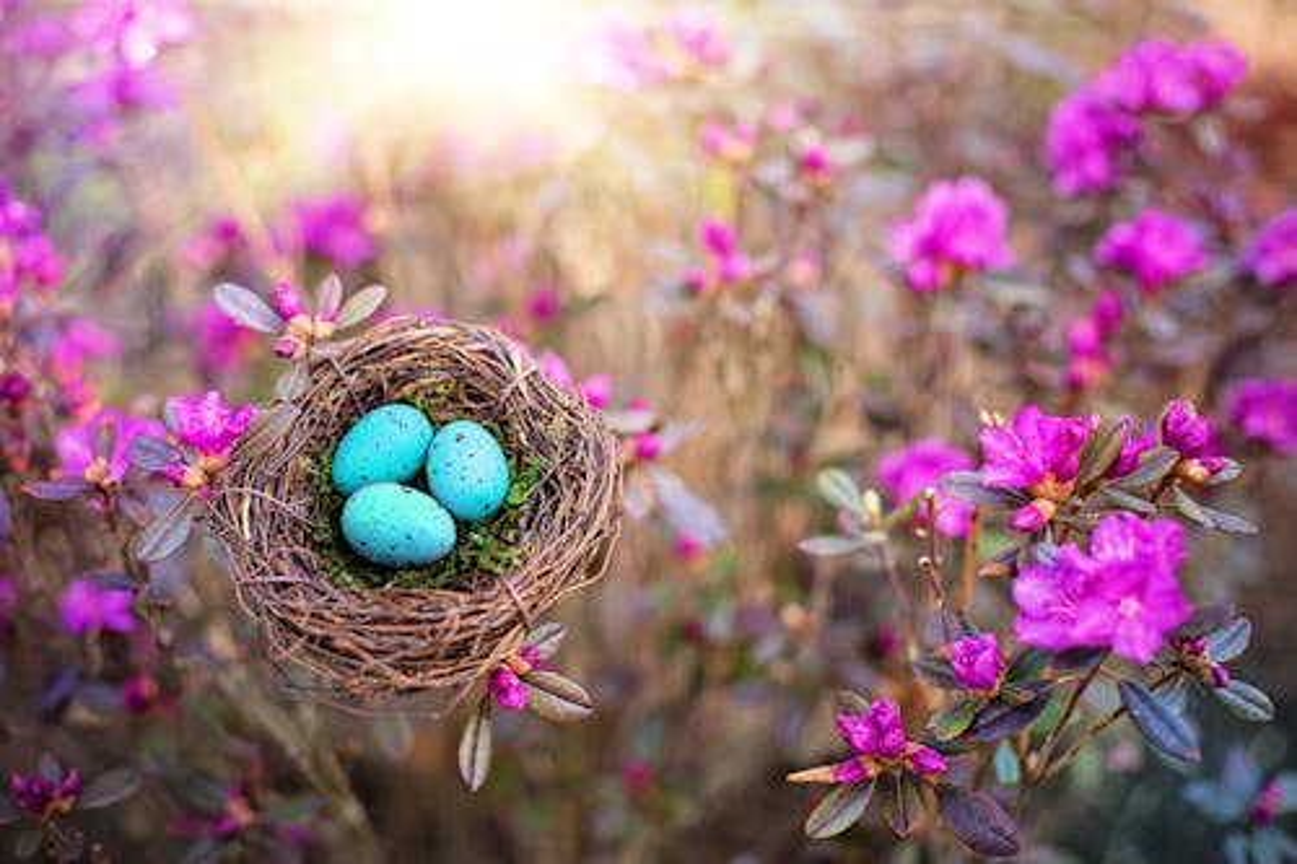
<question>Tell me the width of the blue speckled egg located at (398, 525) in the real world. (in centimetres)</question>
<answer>About 2.0cm, judging by the image.</answer>
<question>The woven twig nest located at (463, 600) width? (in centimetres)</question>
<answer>I'd say 9.2cm.</answer>
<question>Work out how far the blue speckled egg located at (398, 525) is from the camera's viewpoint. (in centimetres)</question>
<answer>42.4cm from the camera.</answer>
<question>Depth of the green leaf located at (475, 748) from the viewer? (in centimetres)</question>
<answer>It's about 39.6cm away.</answer>
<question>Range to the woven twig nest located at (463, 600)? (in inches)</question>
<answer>The woven twig nest located at (463, 600) sits about 15.6in away.</answer>
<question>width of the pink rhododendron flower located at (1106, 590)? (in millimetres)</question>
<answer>Probably around 36mm.</answer>
